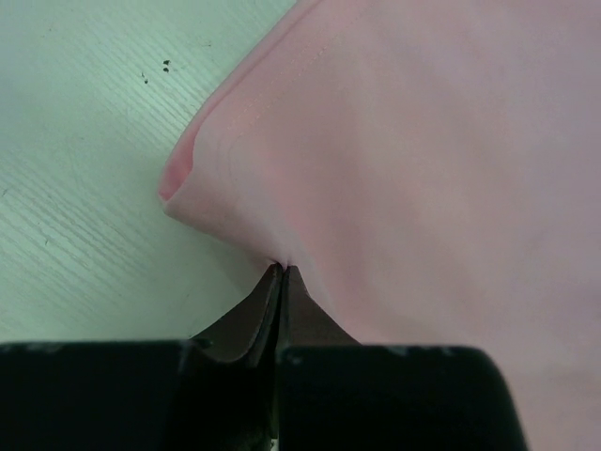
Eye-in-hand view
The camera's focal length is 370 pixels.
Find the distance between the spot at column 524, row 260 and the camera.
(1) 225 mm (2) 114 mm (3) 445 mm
1
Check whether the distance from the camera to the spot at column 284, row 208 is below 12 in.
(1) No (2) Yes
2
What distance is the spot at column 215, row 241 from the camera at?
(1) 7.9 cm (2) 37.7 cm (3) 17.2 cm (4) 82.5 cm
3
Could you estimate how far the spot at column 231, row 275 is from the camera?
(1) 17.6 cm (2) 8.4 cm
1
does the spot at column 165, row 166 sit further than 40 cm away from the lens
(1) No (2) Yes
1
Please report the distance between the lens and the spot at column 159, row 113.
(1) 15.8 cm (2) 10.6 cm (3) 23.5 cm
1
